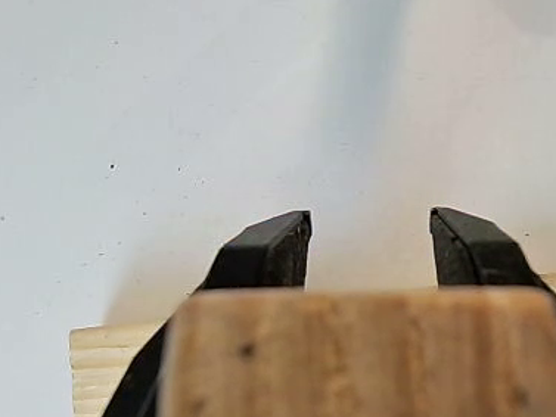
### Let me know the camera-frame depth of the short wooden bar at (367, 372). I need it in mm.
52 mm.

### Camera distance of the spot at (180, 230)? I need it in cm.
20.2 cm.

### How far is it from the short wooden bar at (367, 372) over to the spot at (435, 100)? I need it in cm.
16.0 cm.

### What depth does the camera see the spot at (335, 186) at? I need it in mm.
186 mm.

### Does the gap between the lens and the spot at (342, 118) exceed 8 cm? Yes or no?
Yes.

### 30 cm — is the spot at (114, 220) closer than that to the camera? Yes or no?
Yes.

